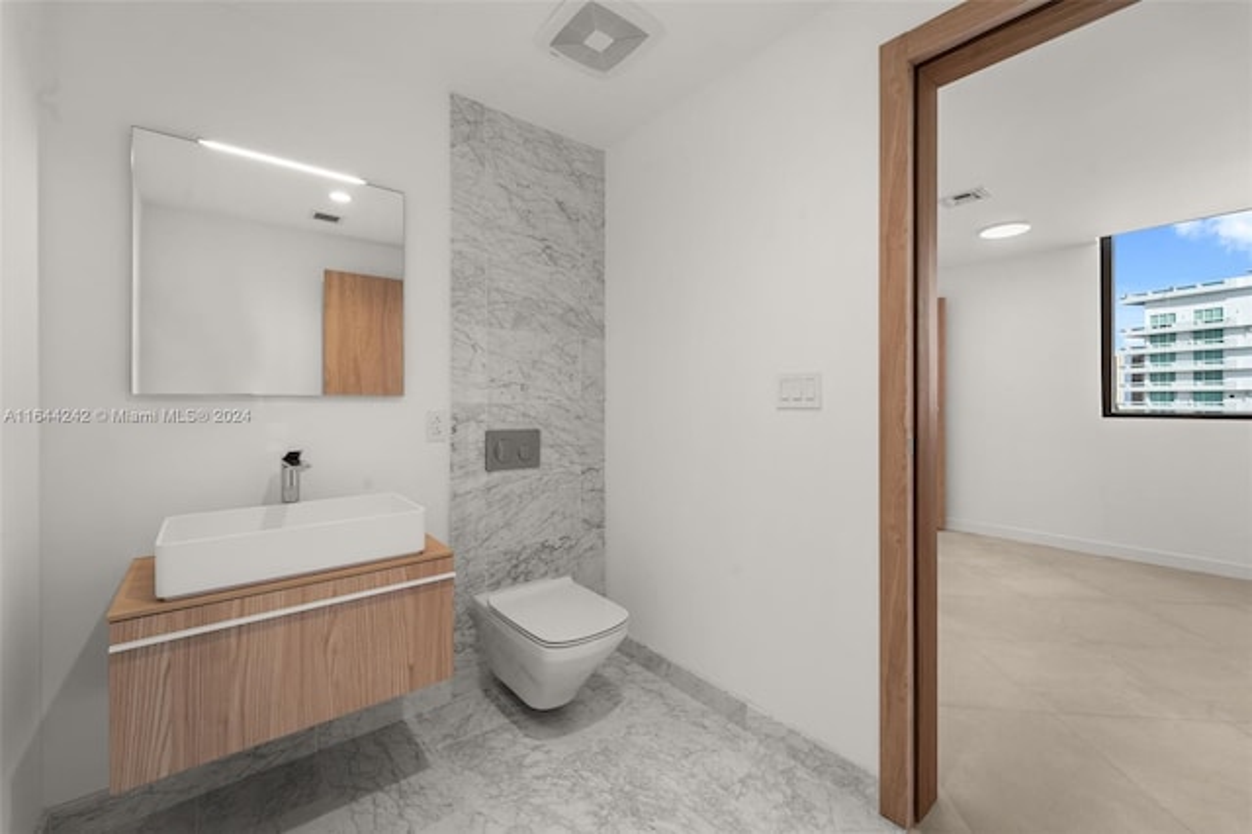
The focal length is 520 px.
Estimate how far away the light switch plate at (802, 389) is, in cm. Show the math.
Edge pixels: (776, 392), (822, 392)
True size: about 15.0 cm
Apparent size = 822 - 776 = 46 px
Distance from the camera = focal length * true size / apparent size = 520 * 15.0 / 46 = 169.6 cm
